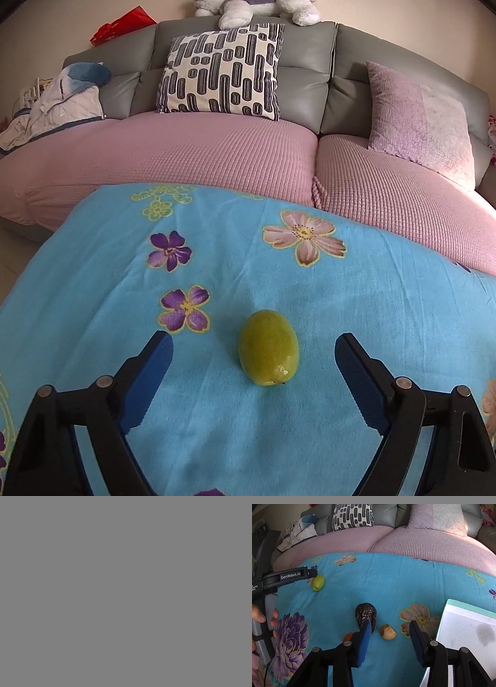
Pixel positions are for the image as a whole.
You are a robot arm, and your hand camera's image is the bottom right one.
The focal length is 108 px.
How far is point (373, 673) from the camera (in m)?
0.126
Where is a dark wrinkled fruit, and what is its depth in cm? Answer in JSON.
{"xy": [365, 616], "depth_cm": 17.0}
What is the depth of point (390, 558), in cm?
31.7
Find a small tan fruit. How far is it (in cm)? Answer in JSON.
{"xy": [388, 631], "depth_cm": 15.5}
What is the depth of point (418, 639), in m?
0.083
